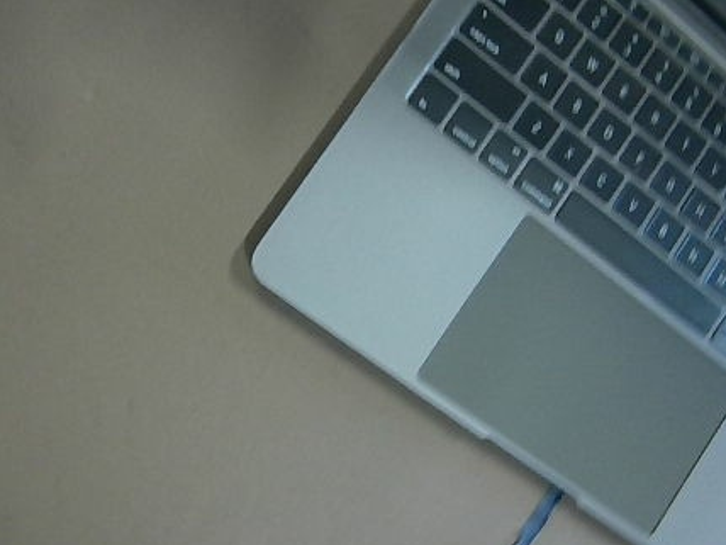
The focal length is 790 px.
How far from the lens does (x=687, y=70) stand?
1.169 feet

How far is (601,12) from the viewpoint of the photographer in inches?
13.47

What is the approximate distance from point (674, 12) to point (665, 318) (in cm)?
13.6

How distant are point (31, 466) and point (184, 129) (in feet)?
0.461

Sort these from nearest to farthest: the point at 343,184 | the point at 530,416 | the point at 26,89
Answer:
the point at 26,89, the point at 343,184, the point at 530,416

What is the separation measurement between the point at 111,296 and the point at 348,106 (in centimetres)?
12.1

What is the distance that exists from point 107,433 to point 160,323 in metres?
0.047

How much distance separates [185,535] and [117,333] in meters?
0.085

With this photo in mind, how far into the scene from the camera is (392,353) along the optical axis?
33.0 centimetres

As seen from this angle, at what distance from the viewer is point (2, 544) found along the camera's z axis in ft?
0.967

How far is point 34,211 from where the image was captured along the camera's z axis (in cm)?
29.0

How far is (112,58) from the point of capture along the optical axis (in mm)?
293

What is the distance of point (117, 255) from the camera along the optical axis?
0.299 m

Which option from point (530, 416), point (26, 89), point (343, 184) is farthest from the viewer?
point (530, 416)

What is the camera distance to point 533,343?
34.6 centimetres

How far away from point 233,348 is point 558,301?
142 millimetres

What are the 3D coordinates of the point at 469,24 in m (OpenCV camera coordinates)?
(0.044, -0.103, 0.326)

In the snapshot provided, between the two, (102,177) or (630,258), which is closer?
(102,177)

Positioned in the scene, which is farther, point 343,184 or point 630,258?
point 630,258

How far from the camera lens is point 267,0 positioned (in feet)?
1.007

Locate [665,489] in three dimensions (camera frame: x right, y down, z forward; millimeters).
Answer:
(137, 99, 369)

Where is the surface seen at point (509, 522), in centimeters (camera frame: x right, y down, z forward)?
(6.4, 10.9, 35.2)

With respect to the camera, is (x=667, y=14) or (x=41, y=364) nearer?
(x=41, y=364)
